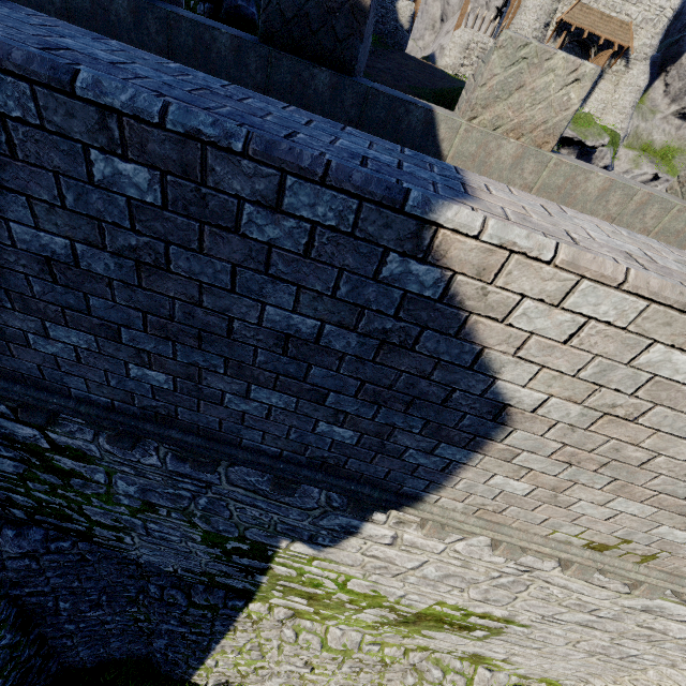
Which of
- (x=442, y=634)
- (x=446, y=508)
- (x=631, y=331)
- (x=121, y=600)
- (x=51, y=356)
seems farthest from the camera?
(x=121, y=600)

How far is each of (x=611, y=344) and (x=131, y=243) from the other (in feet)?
8.86

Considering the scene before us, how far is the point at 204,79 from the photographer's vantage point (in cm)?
201

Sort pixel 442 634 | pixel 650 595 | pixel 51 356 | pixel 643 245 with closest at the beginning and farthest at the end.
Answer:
pixel 643 245
pixel 51 356
pixel 650 595
pixel 442 634

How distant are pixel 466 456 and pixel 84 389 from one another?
319cm

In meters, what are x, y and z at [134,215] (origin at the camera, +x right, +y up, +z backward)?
(-1.09, 0.67, -1.80)

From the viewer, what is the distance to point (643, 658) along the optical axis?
6.83m

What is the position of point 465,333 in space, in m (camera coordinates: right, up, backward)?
(0.70, 0.05, -1.96)

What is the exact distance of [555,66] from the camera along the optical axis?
4340mm

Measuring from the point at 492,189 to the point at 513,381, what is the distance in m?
1.18

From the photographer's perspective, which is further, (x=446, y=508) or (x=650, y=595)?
(x=650, y=595)

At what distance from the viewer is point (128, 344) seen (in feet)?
8.02

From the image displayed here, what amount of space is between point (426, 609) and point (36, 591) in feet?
29.6

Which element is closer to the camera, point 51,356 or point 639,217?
point 51,356

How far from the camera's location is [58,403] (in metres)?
2.96

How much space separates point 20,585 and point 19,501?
3.49 m

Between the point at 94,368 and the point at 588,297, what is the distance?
3332 millimetres

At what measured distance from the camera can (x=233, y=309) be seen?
210 centimetres

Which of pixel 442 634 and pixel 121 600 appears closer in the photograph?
pixel 442 634

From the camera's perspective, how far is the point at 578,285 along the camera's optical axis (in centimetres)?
169

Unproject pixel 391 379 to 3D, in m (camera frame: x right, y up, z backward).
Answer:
(0.32, -0.25, -2.28)

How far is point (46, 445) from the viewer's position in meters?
4.75

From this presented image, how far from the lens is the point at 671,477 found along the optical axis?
8.16 ft
